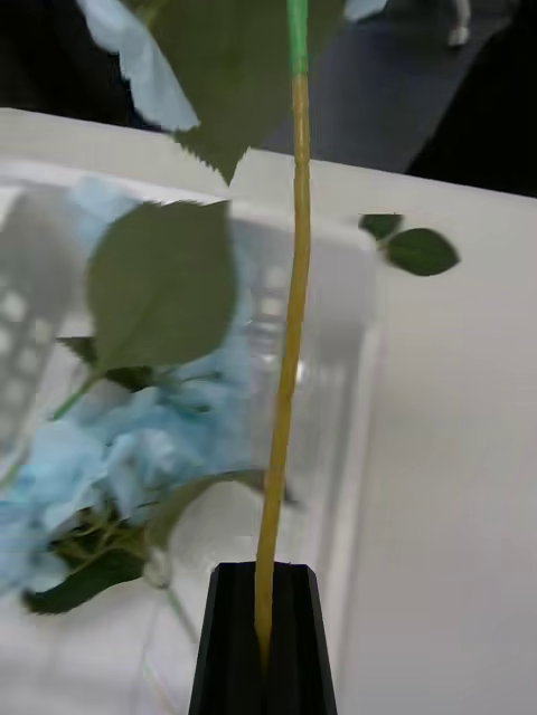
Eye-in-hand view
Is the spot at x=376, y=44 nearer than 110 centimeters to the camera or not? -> No
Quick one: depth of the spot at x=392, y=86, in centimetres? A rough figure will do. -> 151
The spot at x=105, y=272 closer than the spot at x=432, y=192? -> Yes
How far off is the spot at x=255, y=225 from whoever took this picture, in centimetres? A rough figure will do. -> 27
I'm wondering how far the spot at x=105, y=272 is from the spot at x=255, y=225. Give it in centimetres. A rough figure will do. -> 9
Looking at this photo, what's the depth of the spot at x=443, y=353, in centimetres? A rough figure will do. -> 38
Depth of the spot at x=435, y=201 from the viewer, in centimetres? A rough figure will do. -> 44
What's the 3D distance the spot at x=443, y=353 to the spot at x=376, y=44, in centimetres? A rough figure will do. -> 166
